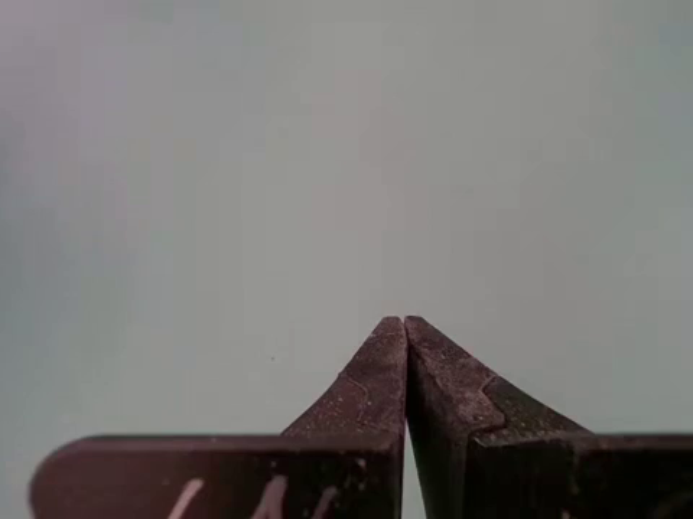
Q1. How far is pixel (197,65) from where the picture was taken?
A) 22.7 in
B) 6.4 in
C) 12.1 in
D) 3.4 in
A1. C) 12.1 in

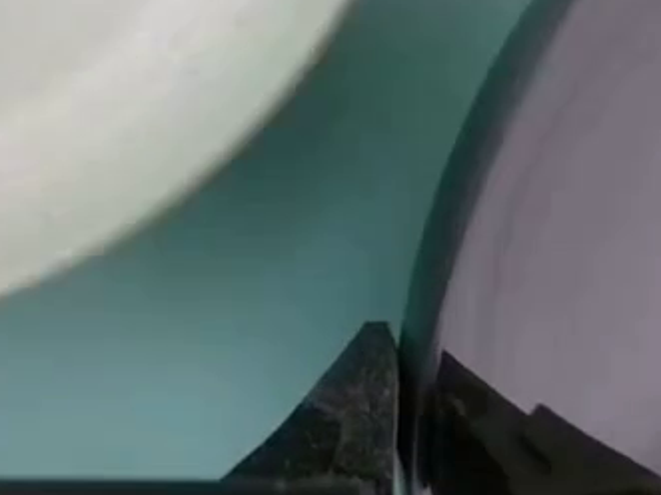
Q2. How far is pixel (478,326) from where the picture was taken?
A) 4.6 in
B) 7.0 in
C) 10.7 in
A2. A) 4.6 in

